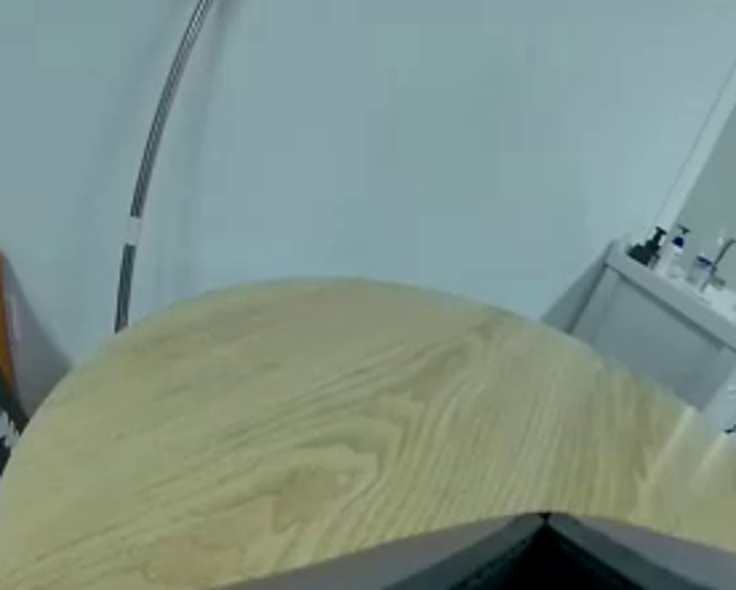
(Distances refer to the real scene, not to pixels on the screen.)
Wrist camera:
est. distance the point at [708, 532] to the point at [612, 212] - 91.6 cm
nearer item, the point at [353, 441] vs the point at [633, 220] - The point at [353, 441]
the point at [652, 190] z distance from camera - 90.1 cm
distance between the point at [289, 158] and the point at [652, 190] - 91.0 cm
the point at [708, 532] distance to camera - 18.3 cm
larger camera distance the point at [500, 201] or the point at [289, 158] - The point at [500, 201]
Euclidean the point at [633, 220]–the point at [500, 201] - 44.9 cm
